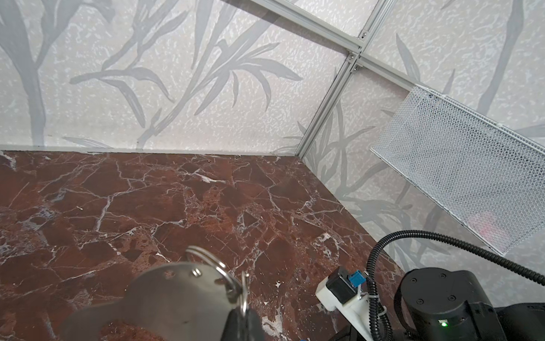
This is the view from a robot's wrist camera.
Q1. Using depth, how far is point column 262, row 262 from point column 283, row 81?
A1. That's roughly 51.2 cm.

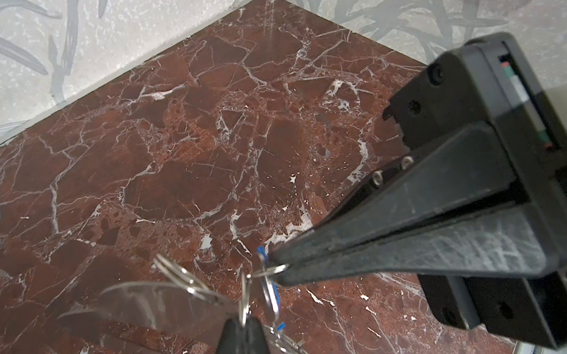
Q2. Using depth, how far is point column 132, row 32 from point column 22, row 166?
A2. That's roughly 32.0 cm.

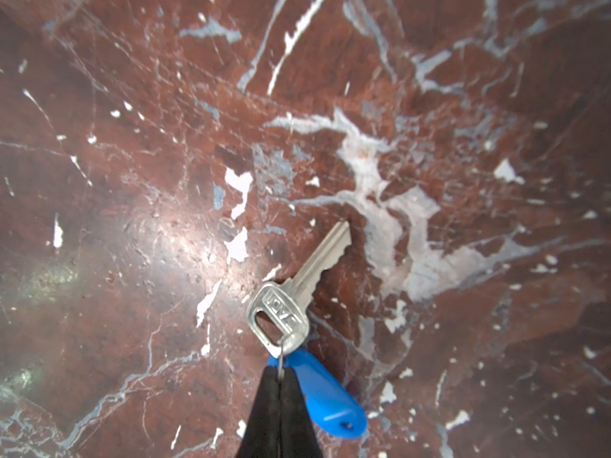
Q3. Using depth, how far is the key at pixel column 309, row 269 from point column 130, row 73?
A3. That's roughly 9.6 cm.

